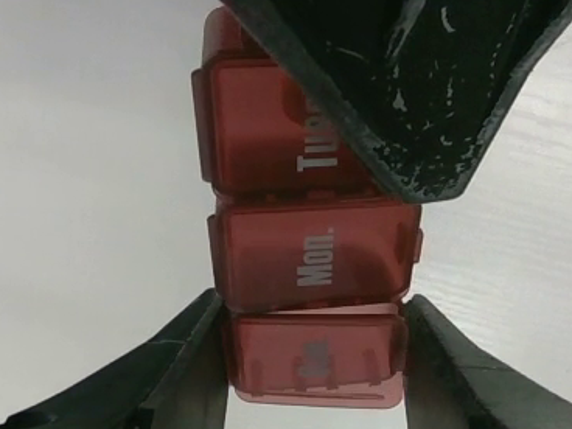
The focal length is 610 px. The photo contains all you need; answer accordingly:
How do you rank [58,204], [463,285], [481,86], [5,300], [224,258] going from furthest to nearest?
[5,300] → [58,204] → [463,285] → [224,258] → [481,86]

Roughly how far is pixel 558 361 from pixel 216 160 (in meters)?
0.205

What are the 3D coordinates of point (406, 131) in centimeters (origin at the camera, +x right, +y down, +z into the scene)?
(1.7, -1.2, 8.7)

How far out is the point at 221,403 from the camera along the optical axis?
13.0 centimetres

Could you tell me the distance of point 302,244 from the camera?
11.8 cm

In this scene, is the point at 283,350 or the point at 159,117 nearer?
the point at 283,350

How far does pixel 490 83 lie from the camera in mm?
85

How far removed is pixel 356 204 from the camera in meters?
0.112

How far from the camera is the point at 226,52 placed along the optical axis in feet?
0.338

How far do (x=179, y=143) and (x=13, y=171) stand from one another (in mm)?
85

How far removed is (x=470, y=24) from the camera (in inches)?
3.03

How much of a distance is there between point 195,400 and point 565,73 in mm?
184

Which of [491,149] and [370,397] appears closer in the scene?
[370,397]

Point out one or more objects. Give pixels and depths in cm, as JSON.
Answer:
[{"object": "containers", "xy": [311, 254], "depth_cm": 11.9}]

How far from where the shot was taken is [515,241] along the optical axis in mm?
242

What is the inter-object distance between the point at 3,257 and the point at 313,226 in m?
0.237

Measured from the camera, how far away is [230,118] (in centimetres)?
10.7

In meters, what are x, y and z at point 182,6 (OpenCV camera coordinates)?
(-0.040, -0.082, 0.243)
